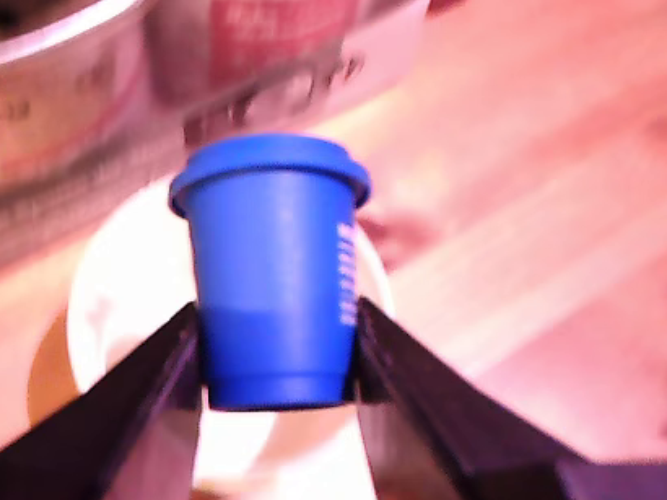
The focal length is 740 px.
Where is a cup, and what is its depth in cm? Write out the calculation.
Position in the image: (267, 202)
Edge pixels: (270, 134), (270, 409)
Span in pixels = 409 - 134 = 275 px
True span ≈ 4.1 cm
Distance from the camera = focal length × true span / span in pixels = 740 × 4.1 / 275 = 11.0 cm
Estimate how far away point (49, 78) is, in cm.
20.0
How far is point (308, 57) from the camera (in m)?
0.27
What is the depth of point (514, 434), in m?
0.09
